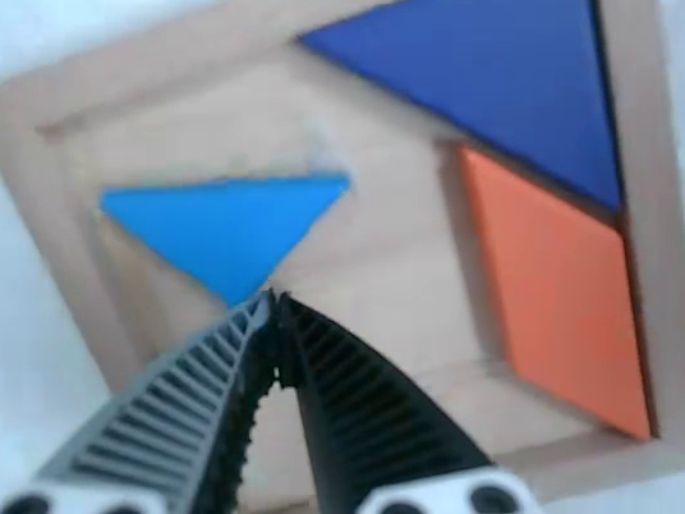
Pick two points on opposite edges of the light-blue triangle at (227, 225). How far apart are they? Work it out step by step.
Actual size ≈ 2.4 cm
Endpoints: (224, 181), (234, 304)
Size in pixels = √((234 − 224)² + (304 − 181)²) = 123 px
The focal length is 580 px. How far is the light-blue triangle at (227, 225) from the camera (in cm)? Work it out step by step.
Depth = focal length × actual size ÷ size in pixels = 580 × 2.4 ÷ 123 = 11.3 cm
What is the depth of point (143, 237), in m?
0.110
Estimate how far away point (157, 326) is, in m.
0.124
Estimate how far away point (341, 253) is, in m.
0.117
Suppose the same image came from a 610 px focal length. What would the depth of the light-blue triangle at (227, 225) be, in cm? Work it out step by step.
Depth = focal length × actual size ÷ size in pixels = 610 × 2.4 ÷ 123 = 11.9 cm
